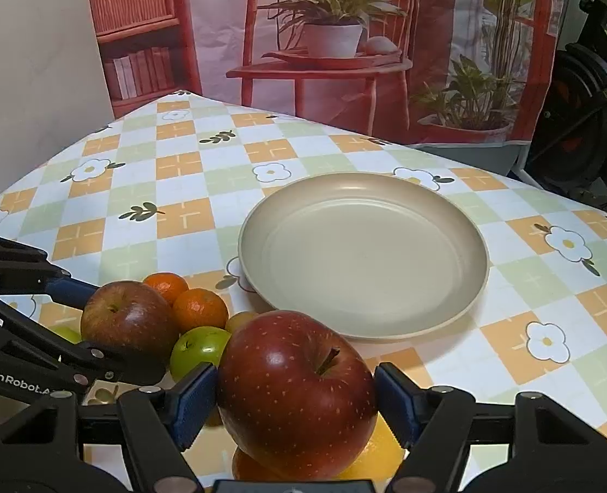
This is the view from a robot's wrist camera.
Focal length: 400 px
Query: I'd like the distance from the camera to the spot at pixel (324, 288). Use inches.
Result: 11.9 inches.
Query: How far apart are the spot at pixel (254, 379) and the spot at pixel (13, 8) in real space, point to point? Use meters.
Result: 1.280 meters
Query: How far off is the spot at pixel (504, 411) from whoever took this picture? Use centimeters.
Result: 8.3 centimeters from the camera.
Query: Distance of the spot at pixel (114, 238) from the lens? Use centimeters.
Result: Its depth is about 35.8 centimeters.
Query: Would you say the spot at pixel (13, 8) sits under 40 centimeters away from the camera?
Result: No.
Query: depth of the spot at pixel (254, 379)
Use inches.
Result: Looks like 4.6 inches.
